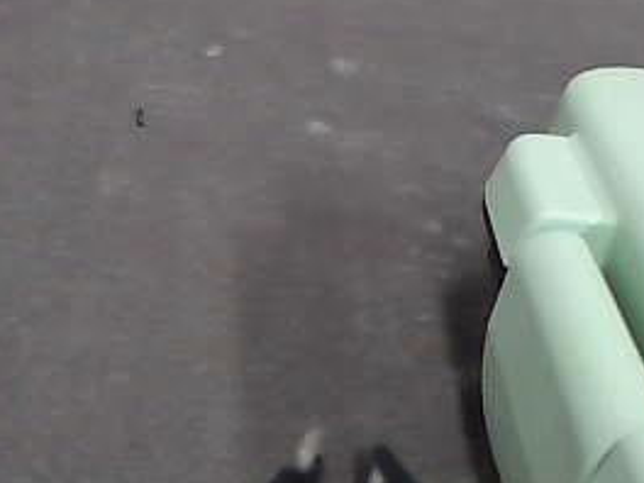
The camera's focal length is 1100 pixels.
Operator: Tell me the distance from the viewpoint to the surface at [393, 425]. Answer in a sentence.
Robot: In camera coordinates, the surface at [393, 425] has a depth of 0.323 metres.
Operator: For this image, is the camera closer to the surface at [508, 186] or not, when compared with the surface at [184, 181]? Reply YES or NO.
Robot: YES
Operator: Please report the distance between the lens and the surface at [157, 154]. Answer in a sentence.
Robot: The camera is separated from the surface at [157, 154] by 0.436 metres.
